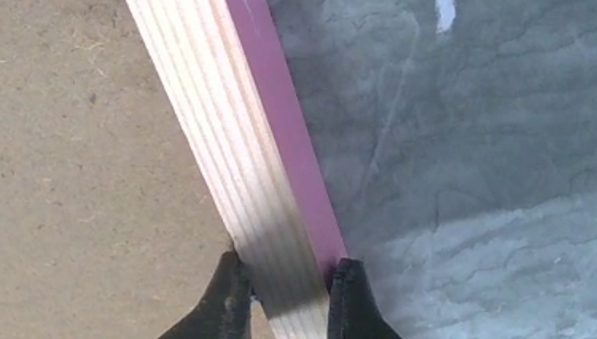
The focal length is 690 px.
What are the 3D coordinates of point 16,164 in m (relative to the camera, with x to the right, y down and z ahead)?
(-0.063, -0.001, 0.157)

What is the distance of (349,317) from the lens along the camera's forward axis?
106mm

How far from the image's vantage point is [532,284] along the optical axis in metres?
0.16

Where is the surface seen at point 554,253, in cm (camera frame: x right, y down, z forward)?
(5.7, 1.9, 15.1)

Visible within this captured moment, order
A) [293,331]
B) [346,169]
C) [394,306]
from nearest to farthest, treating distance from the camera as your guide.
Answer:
1. [293,331]
2. [346,169]
3. [394,306]

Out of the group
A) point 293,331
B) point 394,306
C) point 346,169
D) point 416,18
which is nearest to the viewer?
point 293,331

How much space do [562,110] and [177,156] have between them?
7.9 cm

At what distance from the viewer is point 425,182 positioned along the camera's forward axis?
14.4cm

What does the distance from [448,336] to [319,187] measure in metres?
0.06

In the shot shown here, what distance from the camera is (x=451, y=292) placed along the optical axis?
16.2 centimetres

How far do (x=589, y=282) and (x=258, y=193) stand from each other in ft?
0.27

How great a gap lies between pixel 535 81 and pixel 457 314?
65 mm

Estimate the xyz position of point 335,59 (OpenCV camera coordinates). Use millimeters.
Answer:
(7, -21, 130)

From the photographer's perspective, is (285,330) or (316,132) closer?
(285,330)

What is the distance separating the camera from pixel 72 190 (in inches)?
6.28

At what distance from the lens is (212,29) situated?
0.370 feet

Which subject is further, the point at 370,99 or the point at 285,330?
the point at 370,99

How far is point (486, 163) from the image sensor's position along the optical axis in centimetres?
13.9

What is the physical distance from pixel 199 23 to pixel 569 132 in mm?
73

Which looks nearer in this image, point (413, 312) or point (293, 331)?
point (293, 331)

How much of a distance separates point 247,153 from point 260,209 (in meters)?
0.01

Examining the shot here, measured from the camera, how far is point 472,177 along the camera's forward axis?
0.14 metres

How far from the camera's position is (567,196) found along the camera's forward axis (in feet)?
0.47
